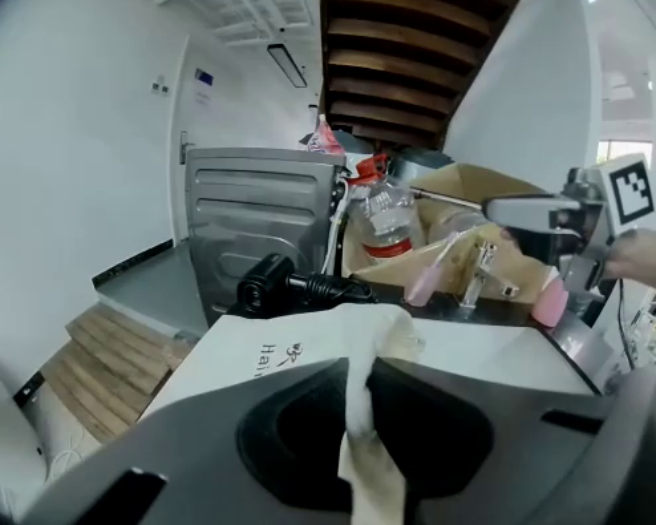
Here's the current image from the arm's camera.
Prompt: In this picture, how far from the camera is the matte black hair dryer located at (x=270, y=285)?
Response: approx. 12.9 inches

Prompt: What's the as-the-crow-flies distance from the matte black hair dryer located at (x=270, y=285) to the spot at (x=174, y=215)?
Response: approx. 84.7 inches

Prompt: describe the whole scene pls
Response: It's a wrist or gripper camera view of a cluttered work surface indoors, with items piled up in front of a grey panel. There are white walls and a door on the left, and the underside of a staircase overhead. A hand and a device with a black and white square marker are at the right edge.

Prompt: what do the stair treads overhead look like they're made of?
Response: Wood, by the look of it

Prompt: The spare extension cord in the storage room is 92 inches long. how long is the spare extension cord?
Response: The spare extension cord is 92 inches long.

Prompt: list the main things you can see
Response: A black hair dryer, a clear plastic jug with a red cap, a cardboard box, a grey panel, some pink-handled items, a strip of pale cloth and a staircase.

